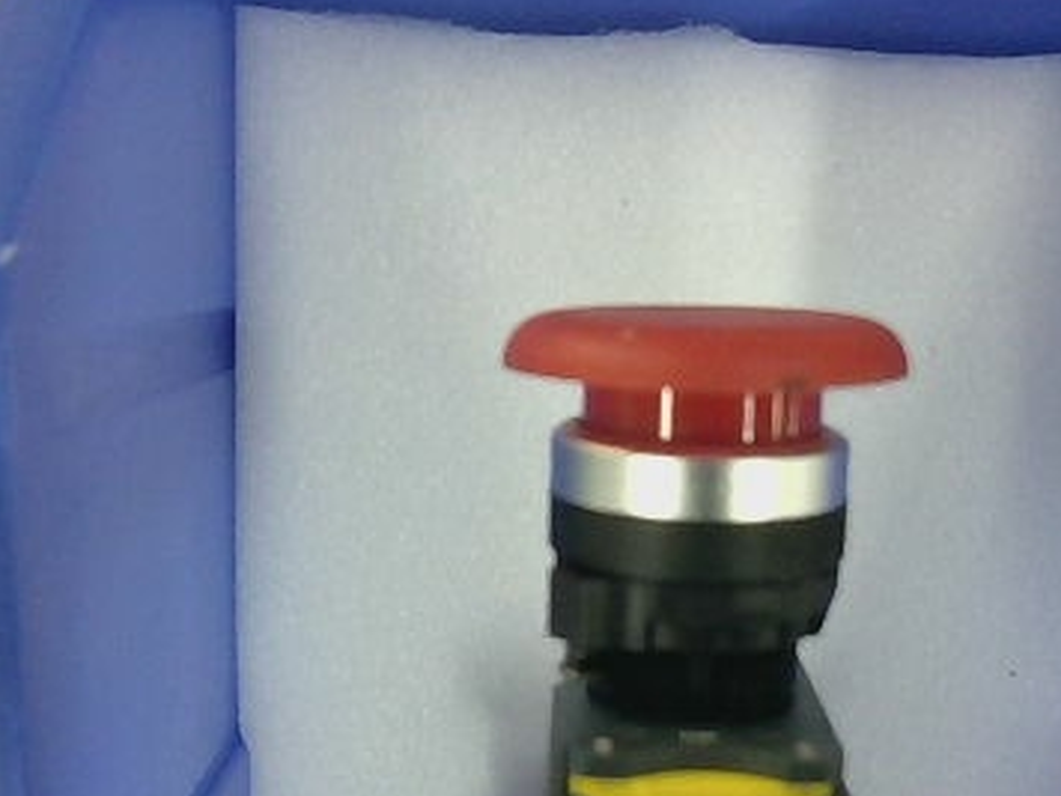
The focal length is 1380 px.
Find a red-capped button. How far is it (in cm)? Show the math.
Location: (689, 380)
Opposite edges: (555, 378), (901, 378)
Size in pixels = 901 - 555 = 346 px
Physical size ~ 3.3 cm
Distance = focal length * physical size / size in pixels = 1380 * 3.3 / 346 = 13.2 cm
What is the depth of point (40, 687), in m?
0.168
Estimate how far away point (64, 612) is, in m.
0.176
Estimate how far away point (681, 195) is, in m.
0.263
